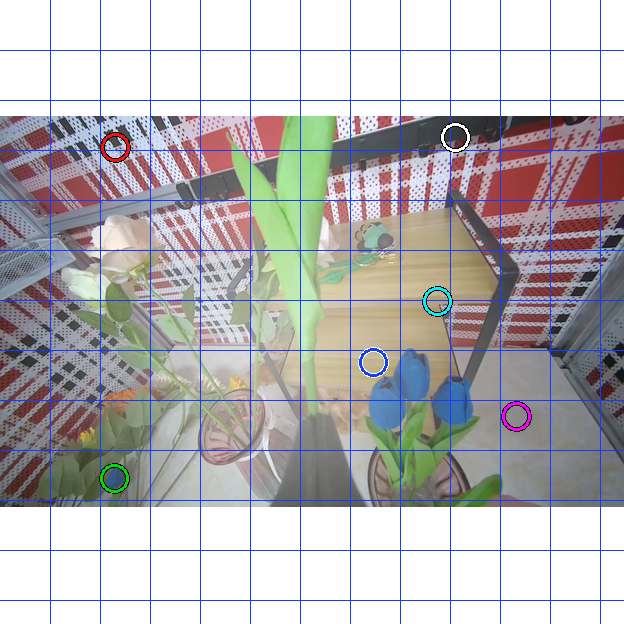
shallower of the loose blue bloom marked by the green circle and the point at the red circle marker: the point at the red circle marker
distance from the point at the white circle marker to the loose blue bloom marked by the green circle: 892 mm
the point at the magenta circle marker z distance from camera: 427 mm
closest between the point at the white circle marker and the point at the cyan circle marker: the point at the cyan circle marker
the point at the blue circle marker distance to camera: 378 mm
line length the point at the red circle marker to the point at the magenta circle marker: 910 mm
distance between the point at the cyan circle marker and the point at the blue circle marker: 183 mm
